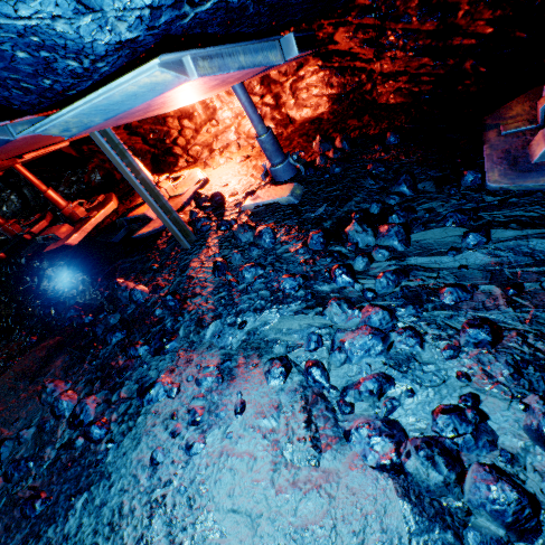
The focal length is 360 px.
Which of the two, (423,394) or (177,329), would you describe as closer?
(423,394)

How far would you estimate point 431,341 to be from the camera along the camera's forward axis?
2564mm

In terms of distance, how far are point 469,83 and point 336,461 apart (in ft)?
17.5

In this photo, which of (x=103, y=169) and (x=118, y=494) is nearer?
(x=118, y=494)

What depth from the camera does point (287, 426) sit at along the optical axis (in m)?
2.51

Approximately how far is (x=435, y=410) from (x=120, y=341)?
10.8 feet

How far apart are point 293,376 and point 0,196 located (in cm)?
1376

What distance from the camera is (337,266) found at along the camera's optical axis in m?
3.34

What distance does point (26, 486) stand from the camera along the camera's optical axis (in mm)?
3028

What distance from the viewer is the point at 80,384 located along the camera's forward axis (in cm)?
380

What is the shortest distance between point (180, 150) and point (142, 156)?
1.50m

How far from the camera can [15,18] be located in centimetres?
179

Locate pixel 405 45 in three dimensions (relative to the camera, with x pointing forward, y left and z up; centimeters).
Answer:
(535, -200, 341)

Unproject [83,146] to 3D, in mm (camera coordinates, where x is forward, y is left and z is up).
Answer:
(9077, 4783, 3197)

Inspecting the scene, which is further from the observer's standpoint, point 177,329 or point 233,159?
point 233,159

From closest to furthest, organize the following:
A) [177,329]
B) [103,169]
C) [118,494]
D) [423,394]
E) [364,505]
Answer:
[364,505]
[423,394]
[118,494]
[177,329]
[103,169]

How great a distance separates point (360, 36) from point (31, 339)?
656 centimetres

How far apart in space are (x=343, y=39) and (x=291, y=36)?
2.69 metres

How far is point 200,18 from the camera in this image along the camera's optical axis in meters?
2.30

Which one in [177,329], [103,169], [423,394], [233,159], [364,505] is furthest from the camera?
[103,169]

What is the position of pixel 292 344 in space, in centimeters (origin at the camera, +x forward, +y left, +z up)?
(308, -17, -61)

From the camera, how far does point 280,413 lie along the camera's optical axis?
2.61 metres

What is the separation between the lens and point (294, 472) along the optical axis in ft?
7.37
